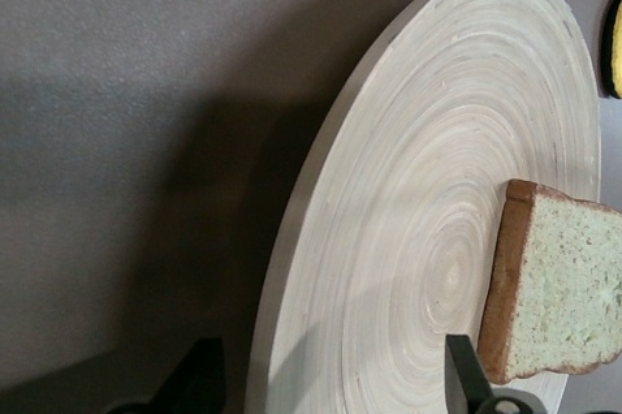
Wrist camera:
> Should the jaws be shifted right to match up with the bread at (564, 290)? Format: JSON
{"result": true}
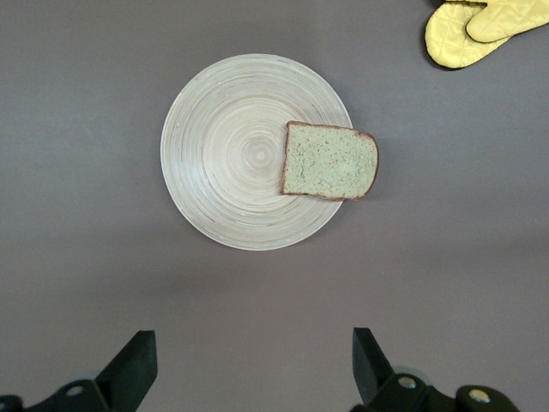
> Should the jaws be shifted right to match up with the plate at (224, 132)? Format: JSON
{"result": false}
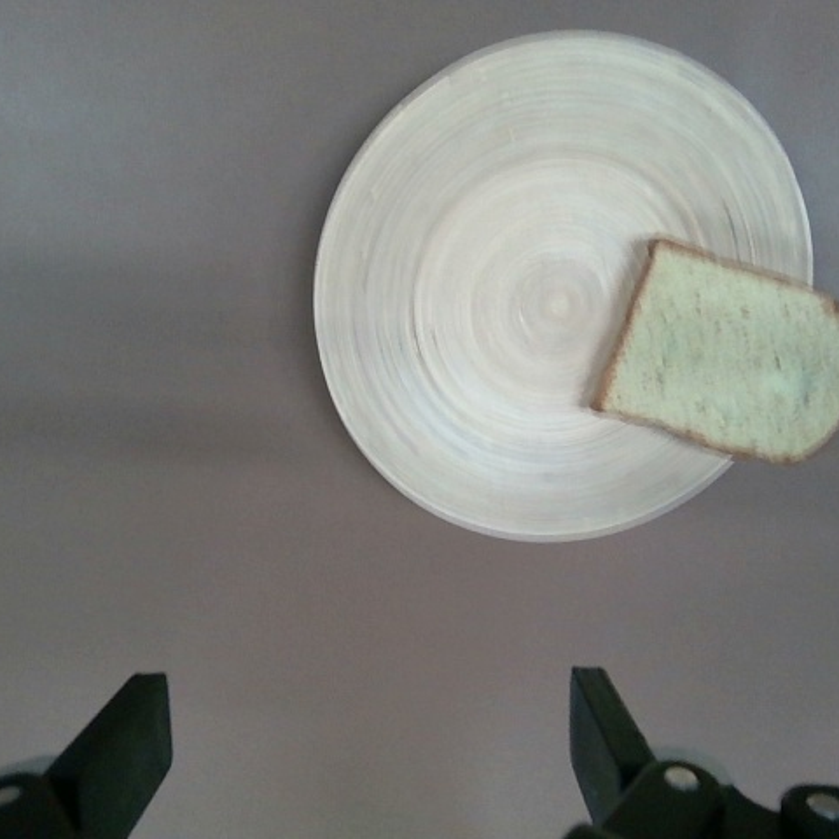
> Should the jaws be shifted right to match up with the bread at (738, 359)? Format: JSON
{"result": true}
